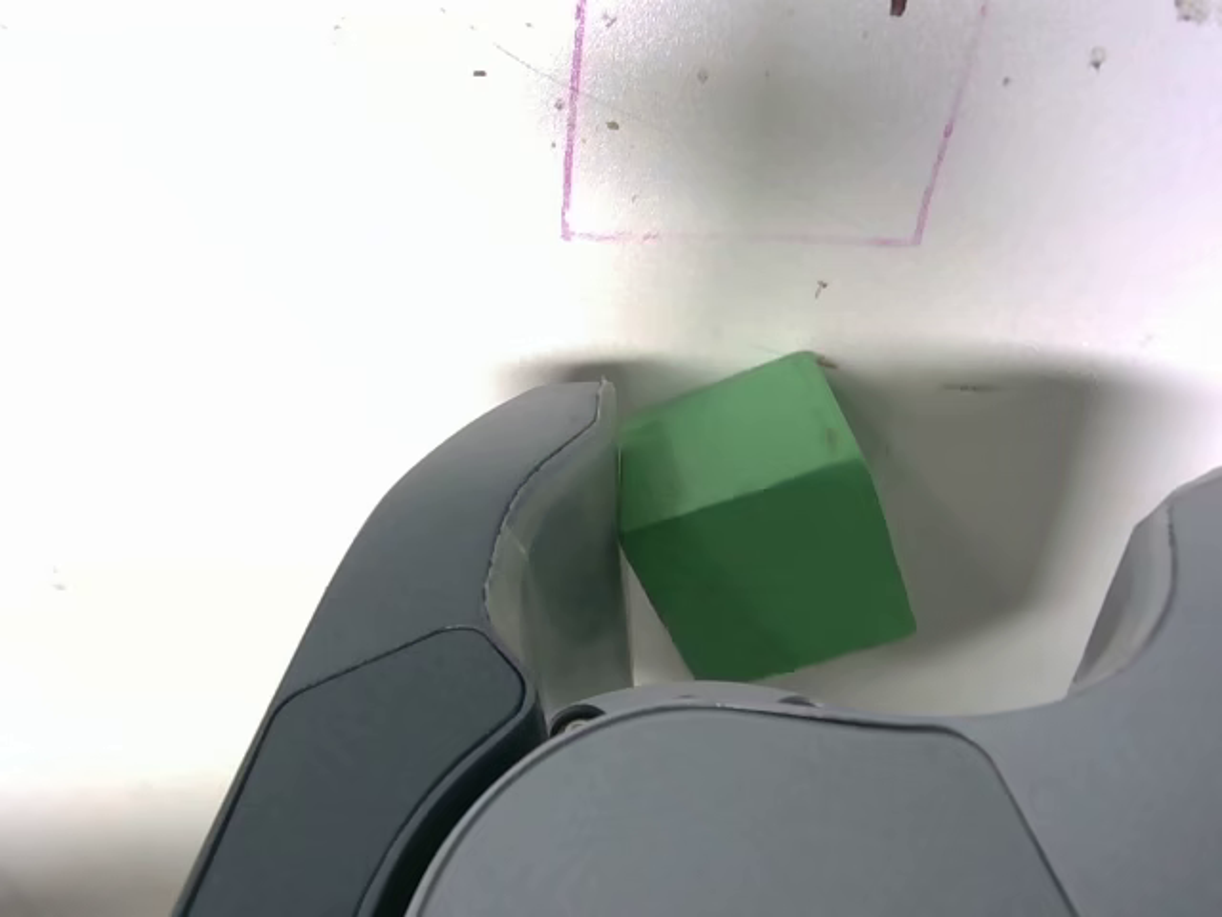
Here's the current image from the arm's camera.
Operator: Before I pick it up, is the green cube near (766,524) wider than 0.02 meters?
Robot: Yep
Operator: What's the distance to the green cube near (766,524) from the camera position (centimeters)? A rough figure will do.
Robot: Around 12 centimeters
